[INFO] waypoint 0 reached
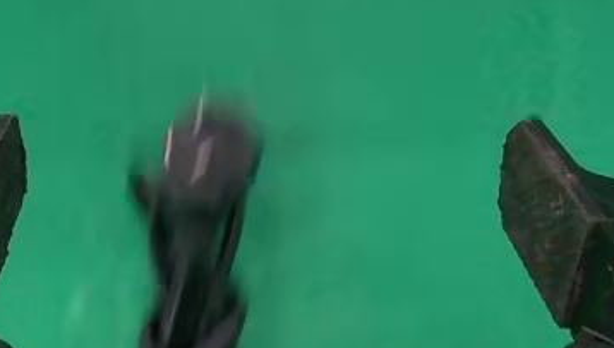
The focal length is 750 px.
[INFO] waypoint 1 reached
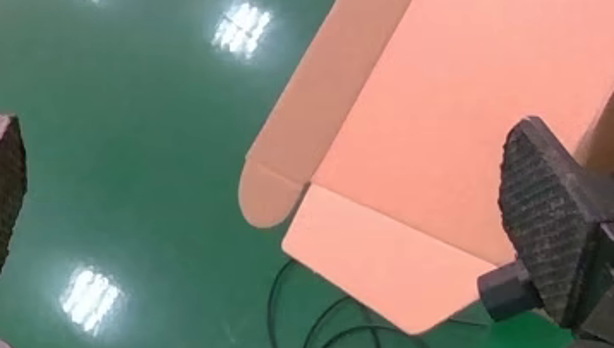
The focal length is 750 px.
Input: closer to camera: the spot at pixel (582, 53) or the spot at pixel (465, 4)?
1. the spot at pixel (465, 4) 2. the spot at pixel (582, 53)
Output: 2
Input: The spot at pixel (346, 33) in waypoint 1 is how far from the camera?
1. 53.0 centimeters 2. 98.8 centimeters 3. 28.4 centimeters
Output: 1
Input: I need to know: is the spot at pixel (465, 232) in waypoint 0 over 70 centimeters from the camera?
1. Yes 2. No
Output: 2
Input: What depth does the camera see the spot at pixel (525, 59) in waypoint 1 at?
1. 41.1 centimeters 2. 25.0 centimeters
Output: 1
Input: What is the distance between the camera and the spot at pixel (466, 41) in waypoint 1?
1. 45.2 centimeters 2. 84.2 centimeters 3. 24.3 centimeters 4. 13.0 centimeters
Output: 1
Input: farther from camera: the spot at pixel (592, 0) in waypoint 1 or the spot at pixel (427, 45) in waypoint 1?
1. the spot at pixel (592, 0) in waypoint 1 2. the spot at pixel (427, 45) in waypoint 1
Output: 2
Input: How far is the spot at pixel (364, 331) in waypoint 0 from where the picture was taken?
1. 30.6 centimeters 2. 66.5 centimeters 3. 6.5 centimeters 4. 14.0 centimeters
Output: 1
